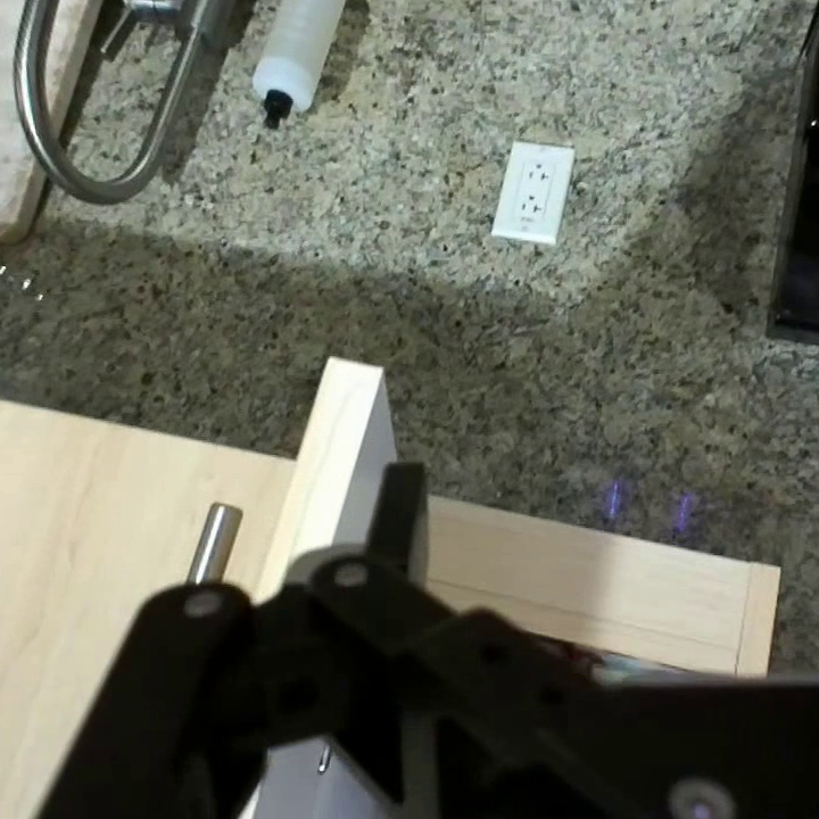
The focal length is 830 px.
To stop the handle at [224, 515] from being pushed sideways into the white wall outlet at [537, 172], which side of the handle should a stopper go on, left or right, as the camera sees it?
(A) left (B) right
(B) right
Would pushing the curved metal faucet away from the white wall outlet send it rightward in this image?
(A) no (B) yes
(A) no
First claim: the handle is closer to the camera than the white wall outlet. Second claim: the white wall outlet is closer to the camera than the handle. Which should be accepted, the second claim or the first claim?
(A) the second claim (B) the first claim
(B) the first claim
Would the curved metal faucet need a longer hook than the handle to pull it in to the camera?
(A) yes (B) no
(A) yes
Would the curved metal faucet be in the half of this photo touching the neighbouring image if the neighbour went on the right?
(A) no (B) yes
(A) no
